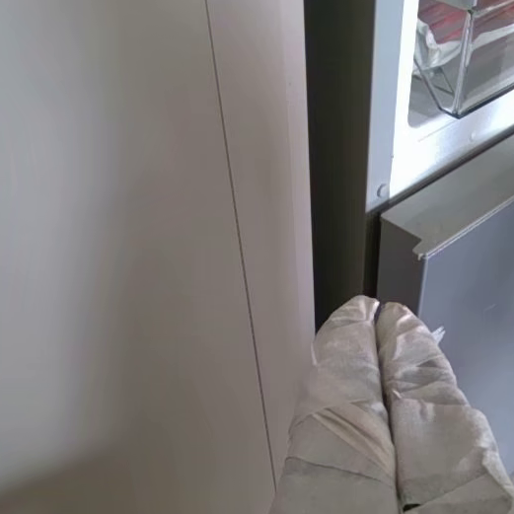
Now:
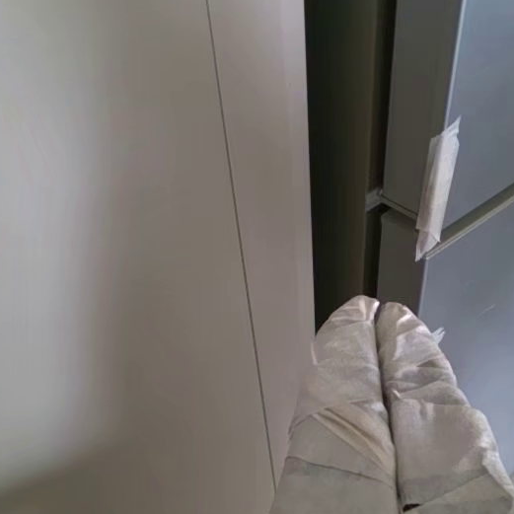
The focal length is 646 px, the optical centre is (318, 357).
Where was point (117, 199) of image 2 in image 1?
[116, 200]
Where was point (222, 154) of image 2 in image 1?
[221, 154]
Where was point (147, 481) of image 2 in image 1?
[147, 482]
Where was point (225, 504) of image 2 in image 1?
[225, 504]
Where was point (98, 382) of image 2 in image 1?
[97, 383]
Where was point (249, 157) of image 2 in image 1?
[247, 157]
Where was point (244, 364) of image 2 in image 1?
[243, 364]
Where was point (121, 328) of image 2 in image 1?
[120, 328]
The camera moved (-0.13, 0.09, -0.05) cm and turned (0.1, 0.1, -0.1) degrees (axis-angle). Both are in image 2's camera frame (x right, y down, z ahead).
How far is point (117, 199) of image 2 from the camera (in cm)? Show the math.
In image 1: (116, 200)
Lens distortion: small
With the camera's turn undone = (116, 200) rotated by (-0.1, -0.1, 0.1) degrees = (115, 201)
Shift in x = 115 − 117 = -2 px, too small to triangulate
Depth ≈ 35.4 cm
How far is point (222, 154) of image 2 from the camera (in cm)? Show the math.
In image 1: (221, 154)
Lens distortion: small
With the camera's turn undone = (221, 154) rotated by (-0.1, -0.1, 0.1) degrees = (220, 155)
Shift in x = 220 − 222 = -2 px, too small to triangulate
Depth ≈ 38.6 cm
